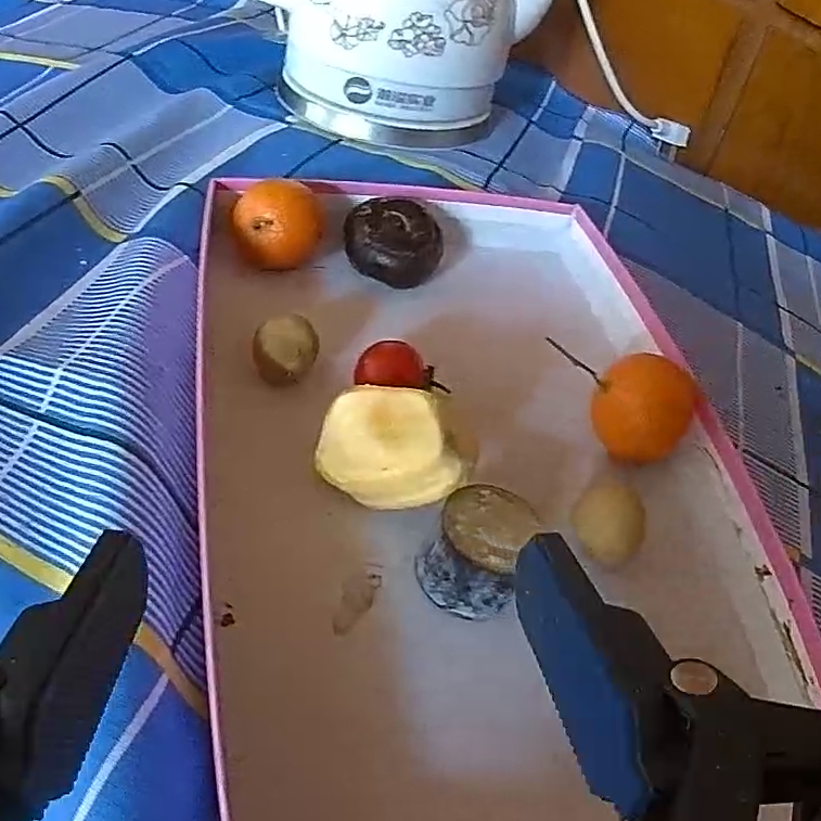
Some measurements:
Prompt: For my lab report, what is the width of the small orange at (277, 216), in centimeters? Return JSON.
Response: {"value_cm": 3.8}

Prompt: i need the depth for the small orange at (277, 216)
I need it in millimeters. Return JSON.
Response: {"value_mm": 271}

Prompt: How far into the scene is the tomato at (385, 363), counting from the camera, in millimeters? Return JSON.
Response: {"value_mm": 232}

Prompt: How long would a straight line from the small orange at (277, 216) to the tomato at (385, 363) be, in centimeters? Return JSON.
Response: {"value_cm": 8.3}

